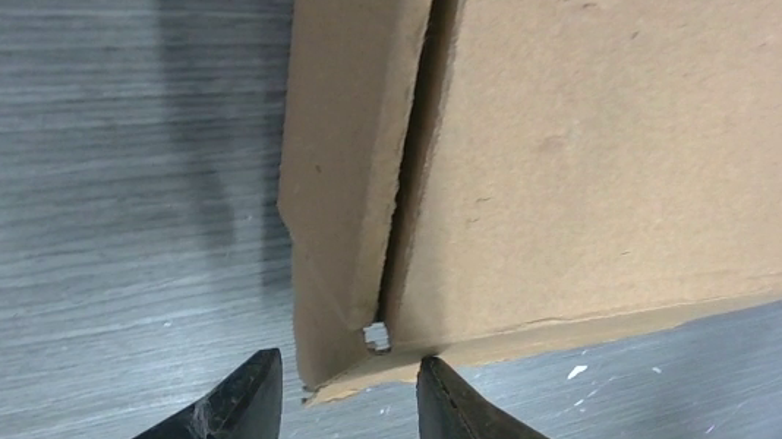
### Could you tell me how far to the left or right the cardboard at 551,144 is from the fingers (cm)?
4.2 cm to the right

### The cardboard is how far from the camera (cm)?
11.5 cm

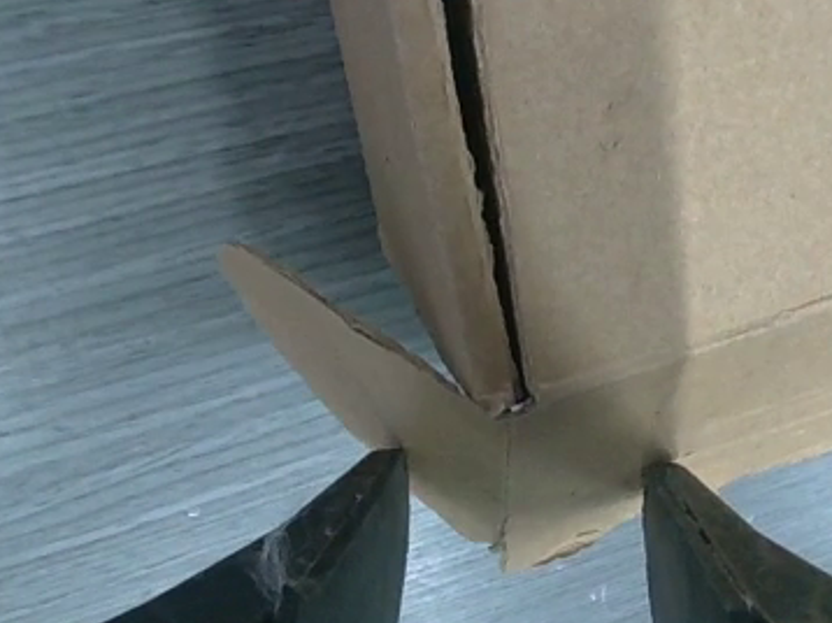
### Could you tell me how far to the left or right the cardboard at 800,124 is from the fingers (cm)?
3.2 cm to the right

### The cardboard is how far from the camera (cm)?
10.0 cm

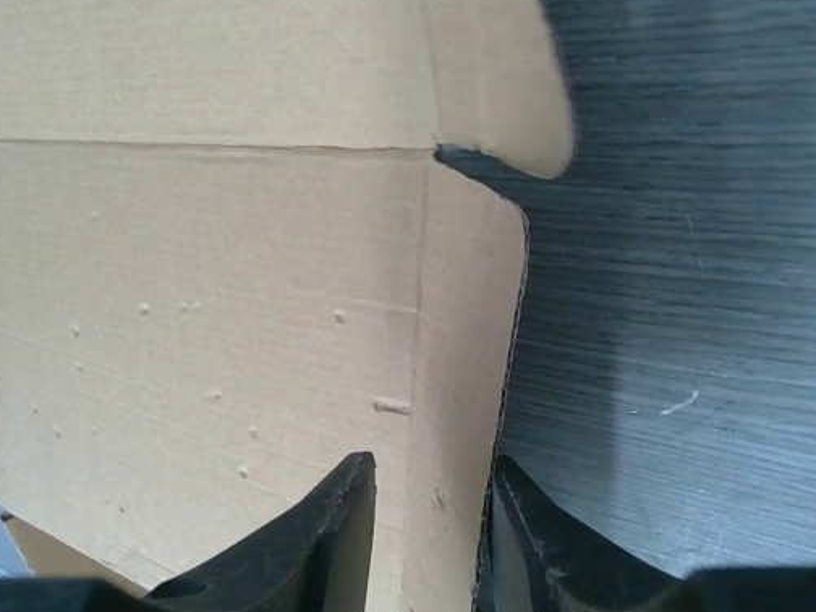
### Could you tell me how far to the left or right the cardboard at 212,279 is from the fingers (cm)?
7.2 cm to the left

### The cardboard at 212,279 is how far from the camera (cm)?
21.3 cm

